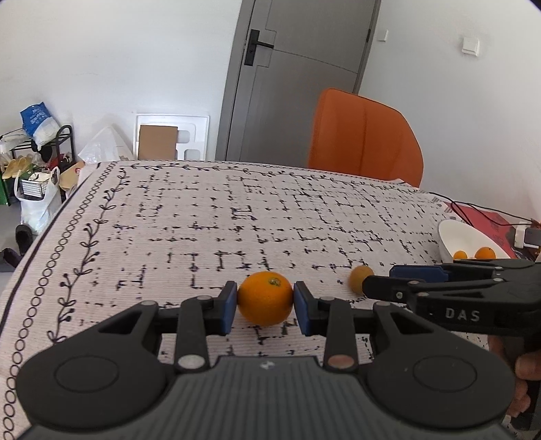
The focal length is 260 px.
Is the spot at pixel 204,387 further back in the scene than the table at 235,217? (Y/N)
N.
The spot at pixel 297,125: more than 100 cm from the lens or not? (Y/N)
Y.
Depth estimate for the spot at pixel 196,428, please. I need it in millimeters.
36
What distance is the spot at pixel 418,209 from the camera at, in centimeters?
42
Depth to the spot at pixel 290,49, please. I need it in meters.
1.32
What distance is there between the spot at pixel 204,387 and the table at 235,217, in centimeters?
25
